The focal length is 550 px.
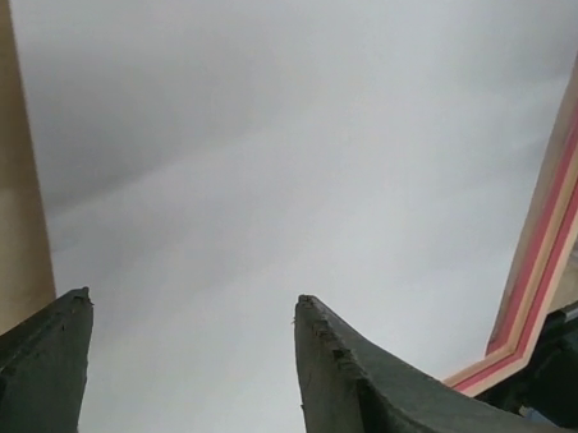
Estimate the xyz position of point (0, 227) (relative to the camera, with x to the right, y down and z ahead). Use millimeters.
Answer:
(-95, 4, 170)

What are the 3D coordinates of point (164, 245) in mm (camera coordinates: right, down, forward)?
(-50, 12, 213)

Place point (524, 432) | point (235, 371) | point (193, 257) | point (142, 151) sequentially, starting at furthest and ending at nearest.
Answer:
1. point (235, 371)
2. point (193, 257)
3. point (142, 151)
4. point (524, 432)

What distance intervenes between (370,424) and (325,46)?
0.558ft

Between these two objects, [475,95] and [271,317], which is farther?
[475,95]

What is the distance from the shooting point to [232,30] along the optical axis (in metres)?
0.191

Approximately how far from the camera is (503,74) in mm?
296

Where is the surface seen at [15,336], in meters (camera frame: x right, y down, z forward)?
(-0.053, 0.023, 0.101)

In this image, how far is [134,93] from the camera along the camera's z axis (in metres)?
0.179

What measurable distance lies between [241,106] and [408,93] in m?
0.091

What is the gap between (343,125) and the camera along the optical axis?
0.801ft

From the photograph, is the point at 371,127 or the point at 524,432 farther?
the point at 371,127

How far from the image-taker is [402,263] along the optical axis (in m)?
0.314

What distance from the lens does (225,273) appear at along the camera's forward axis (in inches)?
9.40

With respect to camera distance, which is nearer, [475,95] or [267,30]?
[267,30]

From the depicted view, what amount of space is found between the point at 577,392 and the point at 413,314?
221 mm

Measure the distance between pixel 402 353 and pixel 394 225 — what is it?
0.104m

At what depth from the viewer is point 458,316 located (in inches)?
14.83

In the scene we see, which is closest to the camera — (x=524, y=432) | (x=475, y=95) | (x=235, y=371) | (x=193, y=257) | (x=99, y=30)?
(x=524, y=432)

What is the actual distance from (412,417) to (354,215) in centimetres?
20.3

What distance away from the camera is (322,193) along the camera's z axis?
253 mm

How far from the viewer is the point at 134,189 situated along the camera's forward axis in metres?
0.195

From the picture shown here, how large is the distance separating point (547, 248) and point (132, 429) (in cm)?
30.5
